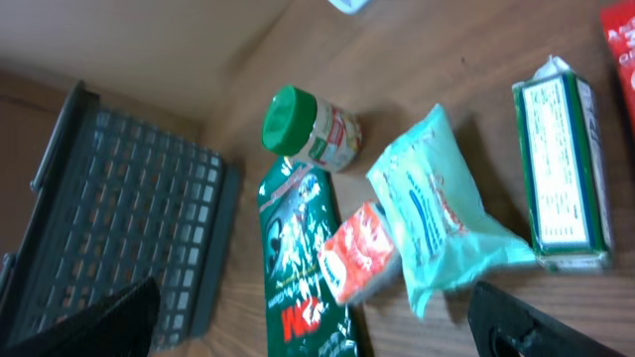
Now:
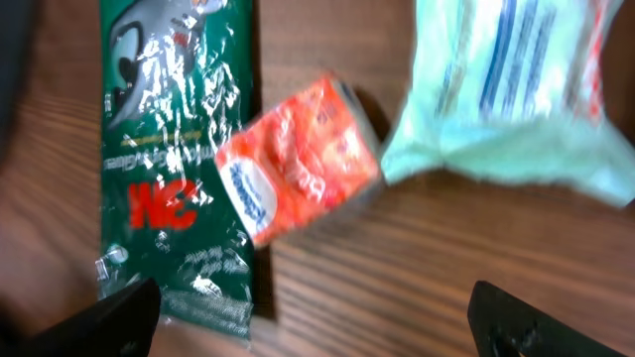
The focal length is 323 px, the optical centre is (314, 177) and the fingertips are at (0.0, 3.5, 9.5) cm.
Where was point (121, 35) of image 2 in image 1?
[271, 227]
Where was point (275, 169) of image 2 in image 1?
[344, 256]
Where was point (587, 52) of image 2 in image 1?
[443, 209]
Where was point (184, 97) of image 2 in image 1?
[304, 248]
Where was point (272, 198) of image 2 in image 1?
[343, 272]
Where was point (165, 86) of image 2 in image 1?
[294, 245]
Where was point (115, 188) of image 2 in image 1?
[275, 318]
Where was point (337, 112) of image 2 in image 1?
[372, 219]
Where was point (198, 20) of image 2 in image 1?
[306, 205]
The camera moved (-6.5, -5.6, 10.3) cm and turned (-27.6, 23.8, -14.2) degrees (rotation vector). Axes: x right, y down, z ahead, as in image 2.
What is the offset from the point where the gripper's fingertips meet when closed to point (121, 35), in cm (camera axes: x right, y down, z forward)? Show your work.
In image 1: (271, 227)
Lens distortion: small, but the shift is too small to rely on once the turn is undone
Estimated depth ≈ 22.4 cm
Right of the camera ≈ -13.6 cm
Down from the camera ≈ -10.0 cm
From the fingertips = (right, down, depth) - fingertips = (-13.6, -10.0, 22.4) - (0.0, 3.5, 9.5) = (-13.6, -13.5, 12.9) cm
Would closing now pinch that exact spot? no
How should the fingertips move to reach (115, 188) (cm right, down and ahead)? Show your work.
In image 1: (275, 318)
Lens distortion: small
Corrected for the turn = (275, 318) rotated by (27.6, -23.8, 14.2) degrees = (113, 130)
Shift in y = 130 - 188 = -58 px
Pixels from centre = 130 - 177 = -47 px
Depth = (focal length · move down - pixels from centre · move ahead) / shift = (323 · (-5.6) - (-47) · 10.3) / (-58) = (-1808.8 - (-484.1)) / (-58) = -1324.7 / (-58) = 22.8 cm
Right of the camera ≈ -14.2 cm
Down from the camera ≈ 0.8 cm
From the fingertips = (right, down, depth) - fingertips = (-14.2, 0.8, 22.8) - (0.0, 3.5, 9.5) = (-14.2, -2.7, 13.3) cm
Would closing now pinch that exact spot? no
